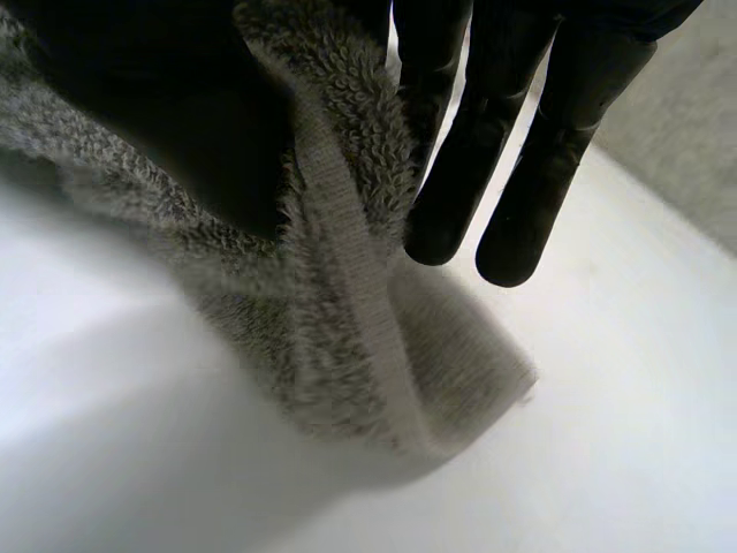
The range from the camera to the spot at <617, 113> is 23 inches.
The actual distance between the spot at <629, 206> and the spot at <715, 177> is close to 5 inches.
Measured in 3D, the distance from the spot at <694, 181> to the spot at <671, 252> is 7 inches.
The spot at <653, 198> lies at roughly 22 inches from the camera.
